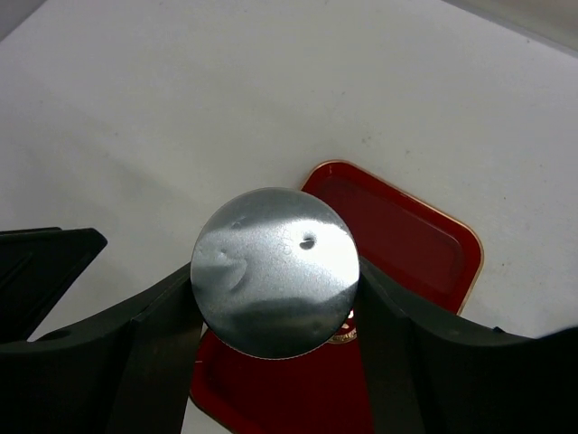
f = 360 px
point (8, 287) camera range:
0.169m
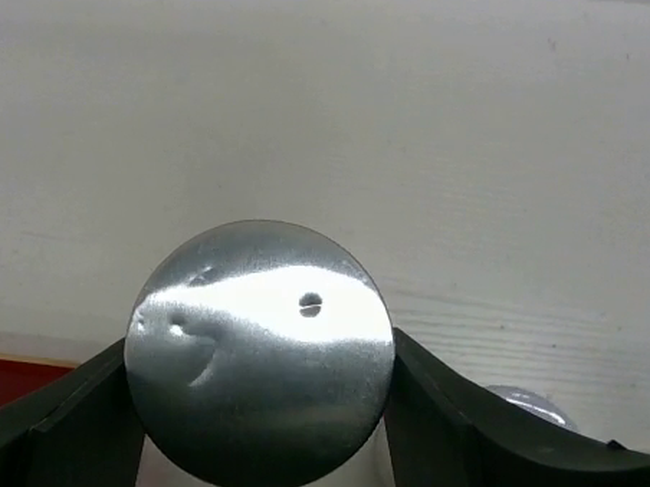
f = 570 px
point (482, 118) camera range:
0.333m
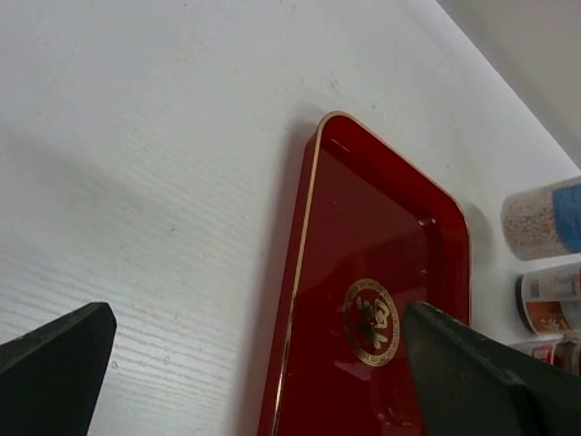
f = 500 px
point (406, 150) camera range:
0.406m
